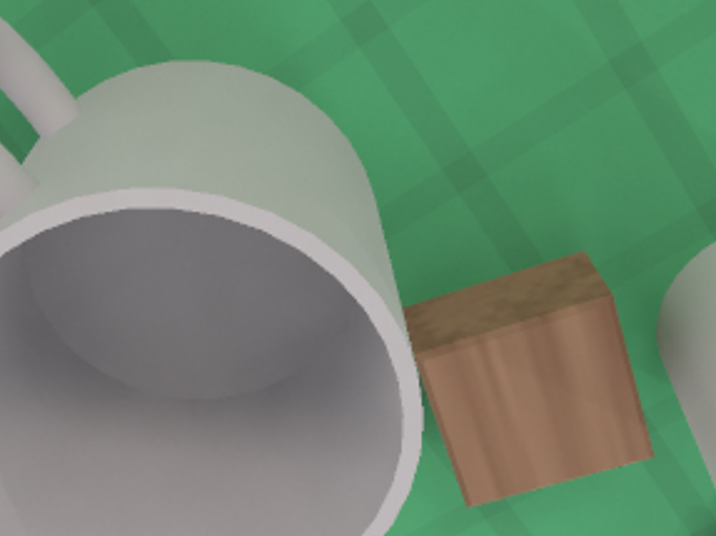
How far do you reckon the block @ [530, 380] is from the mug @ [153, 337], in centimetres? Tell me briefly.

Estimated: 8.3 cm.

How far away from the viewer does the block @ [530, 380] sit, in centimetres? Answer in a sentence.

That's 23.0 cm.

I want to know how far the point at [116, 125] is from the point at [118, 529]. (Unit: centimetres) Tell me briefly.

~7.7 cm

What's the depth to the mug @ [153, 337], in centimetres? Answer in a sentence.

The depth is 24.3 cm.

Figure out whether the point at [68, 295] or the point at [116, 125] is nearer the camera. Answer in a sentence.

Pretty sure it's the point at [116, 125].

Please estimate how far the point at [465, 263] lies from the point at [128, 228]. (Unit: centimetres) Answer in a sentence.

It comes to 7.4 cm.

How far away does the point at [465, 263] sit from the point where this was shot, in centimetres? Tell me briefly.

Roughly 24.6 cm from the viewpoint.

